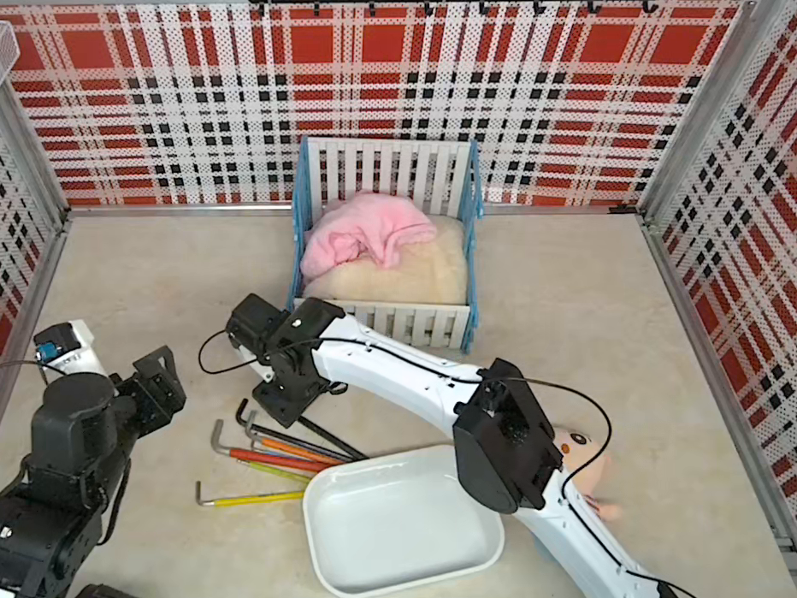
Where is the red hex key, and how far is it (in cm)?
(218, 426), 94.2 cm
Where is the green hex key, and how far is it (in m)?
(256, 466), 0.909 m
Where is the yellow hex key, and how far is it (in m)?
(274, 496), 0.874 m
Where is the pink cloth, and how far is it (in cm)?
(373, 228), 98.3 cm
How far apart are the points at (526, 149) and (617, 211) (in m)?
0.240
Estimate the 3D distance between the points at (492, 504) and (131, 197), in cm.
94.6
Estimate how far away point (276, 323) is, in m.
0.761
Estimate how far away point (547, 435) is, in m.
0.621
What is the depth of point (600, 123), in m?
1.139
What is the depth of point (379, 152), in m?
1.054
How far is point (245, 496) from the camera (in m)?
0.875
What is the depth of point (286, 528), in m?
0.854
